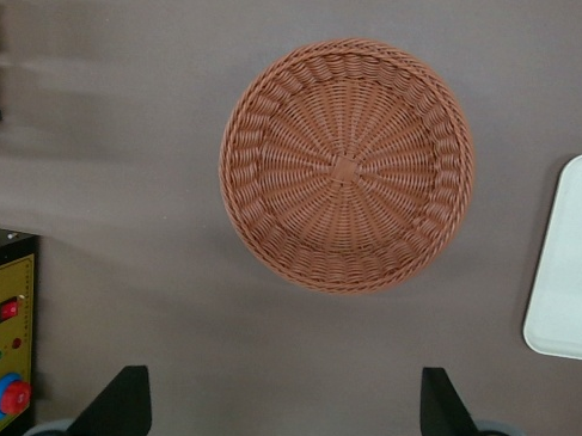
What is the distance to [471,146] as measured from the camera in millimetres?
506

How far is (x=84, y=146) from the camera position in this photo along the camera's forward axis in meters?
0.614

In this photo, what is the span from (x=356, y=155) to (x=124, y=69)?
1.009 ft

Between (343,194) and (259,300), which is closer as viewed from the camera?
(343,194)

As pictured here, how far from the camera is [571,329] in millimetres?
582

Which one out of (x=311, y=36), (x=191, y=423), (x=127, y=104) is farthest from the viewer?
(x=191, y=423)

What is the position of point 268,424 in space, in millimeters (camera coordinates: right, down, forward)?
(-31, 293, 652)

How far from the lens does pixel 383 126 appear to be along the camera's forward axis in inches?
21.89

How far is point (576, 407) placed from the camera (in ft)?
1.962

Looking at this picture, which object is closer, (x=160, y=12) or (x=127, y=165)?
(x=160, y=12)

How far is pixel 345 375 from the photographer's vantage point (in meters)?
0.628

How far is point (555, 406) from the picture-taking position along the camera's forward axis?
1.972 feet

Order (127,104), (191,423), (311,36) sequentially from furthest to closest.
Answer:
1. (191,423)
2. (127,104)
3. (311,36)

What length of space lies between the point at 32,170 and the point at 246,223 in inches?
11.65

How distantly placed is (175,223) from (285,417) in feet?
1.014

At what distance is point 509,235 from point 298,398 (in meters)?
0.360

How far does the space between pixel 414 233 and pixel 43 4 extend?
1.737 feet

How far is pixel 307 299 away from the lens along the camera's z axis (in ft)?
2.026

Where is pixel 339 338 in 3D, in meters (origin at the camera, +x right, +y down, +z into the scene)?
(0.067, 0.163, 0.621)

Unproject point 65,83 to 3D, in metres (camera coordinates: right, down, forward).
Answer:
(-0.281, -0.169, 0.601)

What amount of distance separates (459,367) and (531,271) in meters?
0.160

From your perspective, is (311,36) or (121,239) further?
(121,239)

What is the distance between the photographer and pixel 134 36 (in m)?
0.584
